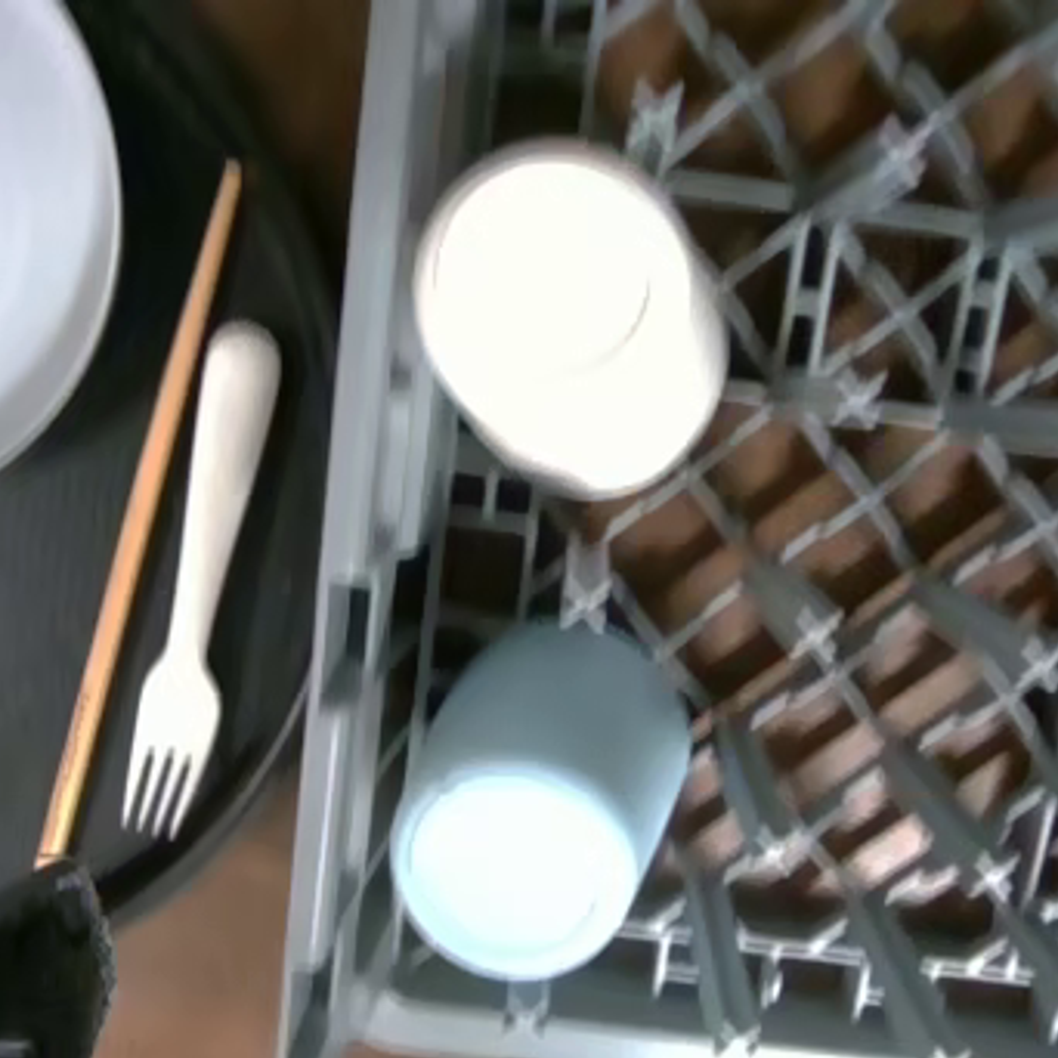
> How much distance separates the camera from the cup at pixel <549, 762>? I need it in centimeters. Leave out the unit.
22.2
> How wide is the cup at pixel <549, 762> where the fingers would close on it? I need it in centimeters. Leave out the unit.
5.9
